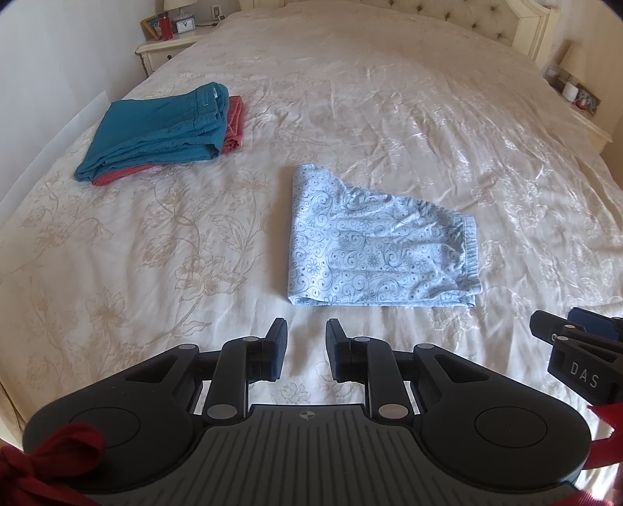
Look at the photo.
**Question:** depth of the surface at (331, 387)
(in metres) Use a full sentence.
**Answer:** The camera sees the surface at (331, 387) at a depth of 0.290 m.

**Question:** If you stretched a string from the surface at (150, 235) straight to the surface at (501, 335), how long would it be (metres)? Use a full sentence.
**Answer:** Measured point to point, the surface at (150, 235) and the surface at (501, 335) are 0.520 m apart.

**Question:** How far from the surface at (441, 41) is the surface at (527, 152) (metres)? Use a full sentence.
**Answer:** The 3D distance between the surface at (527, 152) and the surface at (441, 41) comes to 0.773 m.

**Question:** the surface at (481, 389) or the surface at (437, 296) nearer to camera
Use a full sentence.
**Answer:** Of the surface at (481, 389) and the surface at (437, 296), the shallower in depth is the surface at (481, 389).

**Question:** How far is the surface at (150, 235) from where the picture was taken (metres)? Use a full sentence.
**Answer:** From the viewpoint of this photo, the surface at (150, 235) is 0.386 m away.

